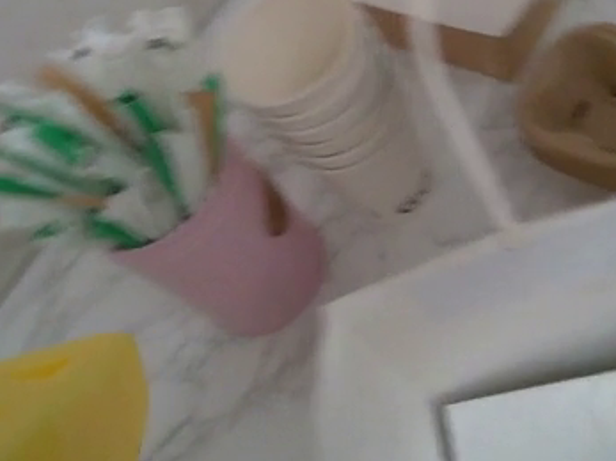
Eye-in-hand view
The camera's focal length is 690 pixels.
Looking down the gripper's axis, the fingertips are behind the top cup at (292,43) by 32.6cm.
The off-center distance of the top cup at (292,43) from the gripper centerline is 5.8cm to the left.
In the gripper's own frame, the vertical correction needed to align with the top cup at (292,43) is 6.8cm down.
